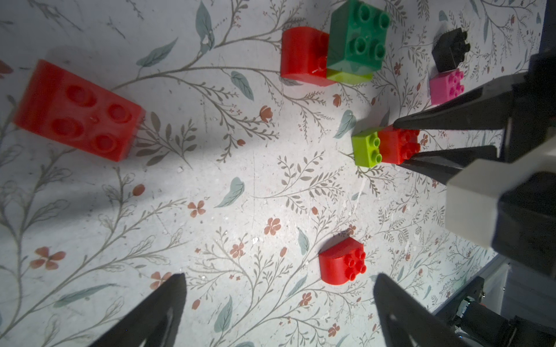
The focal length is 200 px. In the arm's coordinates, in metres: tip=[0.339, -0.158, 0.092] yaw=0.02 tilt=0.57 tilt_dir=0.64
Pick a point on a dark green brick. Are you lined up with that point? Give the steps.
Dark green brick: at (358, 35)
Going straight down, the gripper lands at: (234, 225)
Offset right in the image ≈ 0.066 m
Offset up in the image ≈ 0.125 m
Image right, in the arm's axes = (cos(yaw), sin(yaw)) = (cos(0.02), sin(0.02)) = (1.000, 0.020)
Image up, in the arm's axes = (-sin(yaw), cos(yaw)) = (-0.020, 1.000)
Move = offset right × image right + offset up × image up = 0.066 × (1.000, 0.020) + 0.125 × (-0.020, 1.000) = (0.064, 0.126) m
Target = tip + move = (0.339, -0.158) + (0.064, 0.126) = (0.403, -0.032) m
Distance to move = √(0.064² + 0.126²) = 0.141 m
Lined up (within 0.02 m)? 0.141 ≥ 0.02, so no
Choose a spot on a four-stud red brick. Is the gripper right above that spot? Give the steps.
Four-stud red brick: at (78, 113)
Going straight down, the gripper lands at: (234, 225)
Offset right in the image ≈ -0.081 m
Offset up in the image ≈ 0.079 m
Image right, in the arm's axes = (cos(yaw), sin(yaw)) = (cos(0.02), sin(0.02)) = (1.000, 0.020)
Image up, in the arm's axes = (-sin(yaw), cos(yaw)) = (-0.020, 1.000)
Move = offset right × image right + offset up × image up = -0.081 × (1.000, 0.020) + 0.079 × (-0.020, 1.000) = (-0.083, 0.077) m
Target = tip + move = (0.339, -0.158) + (-0.083, 0.077) = (0.256, -0.081) m
Distance to move = √((-0.083)² + 0.077²) = 0.113 m
Lined up (within 0.02 m)? 0.113 ≥ 0.02, so no
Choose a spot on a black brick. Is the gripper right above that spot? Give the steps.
Black brick: at (450, 49)
Going straight down, the gripper lands at: (234, 225)
Offset right in the image ≈ 0.264 m
Offset up in the image ≈ 0.168 m
Image right, in the arm's axes = (cos(yaw), sin(yaw)) = (cos(0.02), sin(0.02)) = (1.000, 0.020)
Image up, in the arm's axes = (-sin(yaw), cos(yaw)) = (-0.020, 1.000)
Move = offset right × image right + offset up × image up = 0.264 × (1.000, 0.020) + 0.168 × (-0.020, 1.000) = (0.261, 0.173) m
Target = tip + move = (0.339, -0.158) + (0.261, 0.173) = (0.600, 0.015) m
Distance to move = √(0.261² + 0.173²) = 0.313 m
Lined up (within 0.02 m)? 0.313 ≥ 0.02, so no
